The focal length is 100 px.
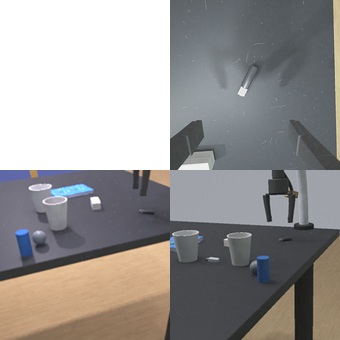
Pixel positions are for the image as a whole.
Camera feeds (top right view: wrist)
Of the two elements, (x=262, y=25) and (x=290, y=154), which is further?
(x=290, y=154)

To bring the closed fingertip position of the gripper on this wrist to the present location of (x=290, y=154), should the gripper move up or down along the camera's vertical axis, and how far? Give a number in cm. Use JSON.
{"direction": "down", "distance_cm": 11.8}

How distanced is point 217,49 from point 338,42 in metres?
1.381

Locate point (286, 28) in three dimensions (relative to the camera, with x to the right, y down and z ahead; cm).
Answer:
(4.8, -8.6, 14.6)

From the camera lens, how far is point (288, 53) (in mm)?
156

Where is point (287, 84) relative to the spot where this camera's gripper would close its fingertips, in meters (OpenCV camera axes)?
(0.068, -0.046, 0.074)

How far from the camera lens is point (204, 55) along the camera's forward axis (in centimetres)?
14.9

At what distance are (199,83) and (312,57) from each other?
196 mm

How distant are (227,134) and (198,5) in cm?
22.0

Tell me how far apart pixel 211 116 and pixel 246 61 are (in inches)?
4.84

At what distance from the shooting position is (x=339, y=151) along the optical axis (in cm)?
151.3

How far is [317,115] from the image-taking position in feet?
0.639

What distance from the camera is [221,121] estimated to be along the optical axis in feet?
0.608

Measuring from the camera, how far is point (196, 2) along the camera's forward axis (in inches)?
5.12

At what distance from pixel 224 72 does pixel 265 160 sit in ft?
0.723

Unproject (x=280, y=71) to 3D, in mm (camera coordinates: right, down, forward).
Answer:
(44, -23, 164)

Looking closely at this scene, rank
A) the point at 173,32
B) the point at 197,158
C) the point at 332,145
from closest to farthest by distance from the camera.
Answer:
the point at 173,32 < the point at 197,158 < the point at 332,145

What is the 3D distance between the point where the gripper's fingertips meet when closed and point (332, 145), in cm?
24.6

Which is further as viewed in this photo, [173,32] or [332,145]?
[332,145]

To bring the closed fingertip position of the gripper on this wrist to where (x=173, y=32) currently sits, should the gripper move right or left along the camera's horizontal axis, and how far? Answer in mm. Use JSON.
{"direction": "left", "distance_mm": 109}

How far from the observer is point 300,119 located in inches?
7.68

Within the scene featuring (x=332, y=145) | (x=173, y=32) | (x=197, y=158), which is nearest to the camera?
(x=173, y=32)

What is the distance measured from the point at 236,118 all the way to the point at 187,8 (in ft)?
0.616

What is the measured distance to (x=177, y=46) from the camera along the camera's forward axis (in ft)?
0.471

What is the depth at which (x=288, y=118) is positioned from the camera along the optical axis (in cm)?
19.2

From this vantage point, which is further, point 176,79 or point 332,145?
point 332,145

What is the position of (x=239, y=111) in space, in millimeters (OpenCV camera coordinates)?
(-30, 51, 181)
